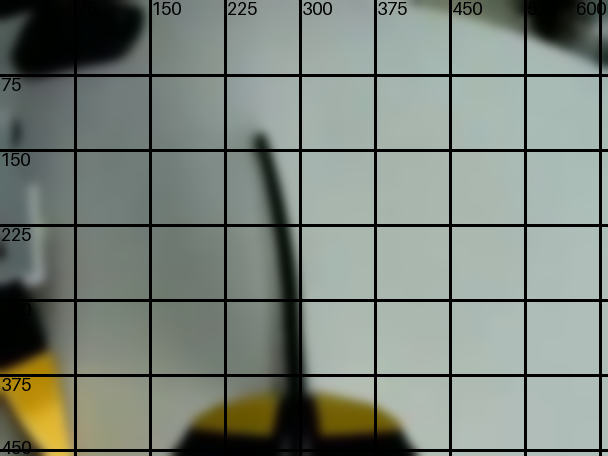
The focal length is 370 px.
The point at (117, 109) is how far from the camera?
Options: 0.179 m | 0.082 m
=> 0.179 m
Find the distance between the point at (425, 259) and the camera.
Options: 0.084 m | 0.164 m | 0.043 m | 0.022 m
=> 0.164 m
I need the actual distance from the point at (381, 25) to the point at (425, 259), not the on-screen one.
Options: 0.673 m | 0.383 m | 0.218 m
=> 0.218 m
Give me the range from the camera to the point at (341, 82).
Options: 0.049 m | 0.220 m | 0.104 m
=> 0.220 m
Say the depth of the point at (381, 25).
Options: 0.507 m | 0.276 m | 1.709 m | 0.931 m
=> 0.276 m
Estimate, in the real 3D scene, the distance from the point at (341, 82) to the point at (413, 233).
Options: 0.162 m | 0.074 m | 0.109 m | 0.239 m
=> 0.109 m
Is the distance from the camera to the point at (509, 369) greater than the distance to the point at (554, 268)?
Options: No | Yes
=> No
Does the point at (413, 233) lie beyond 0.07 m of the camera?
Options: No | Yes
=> Yes
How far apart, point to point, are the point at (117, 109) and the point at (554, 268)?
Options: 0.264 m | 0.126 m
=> 0.264 m
